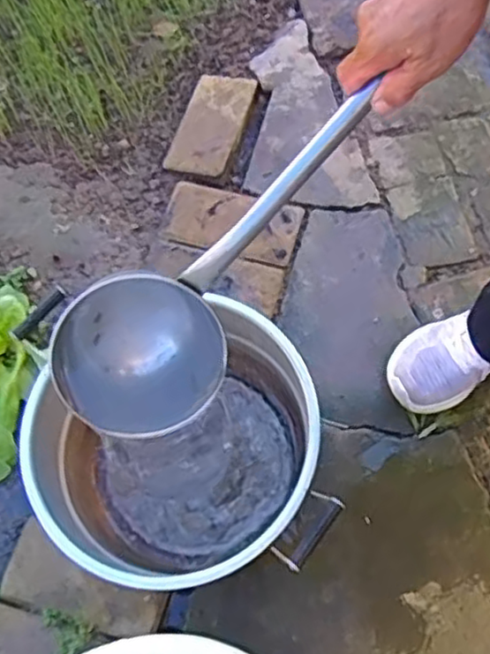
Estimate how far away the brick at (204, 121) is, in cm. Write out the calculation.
Endpoints: (233, 78), (190, 176)
Actual size ≈ 16.6 cm
Apparent size = √((233 - 190)² + (176 - 78)²) = 107 px
Focal length ≈ 680 px
Distance = focal length · actual size / apparent size = 680 · 16.6 / 107 = 105.5 cm
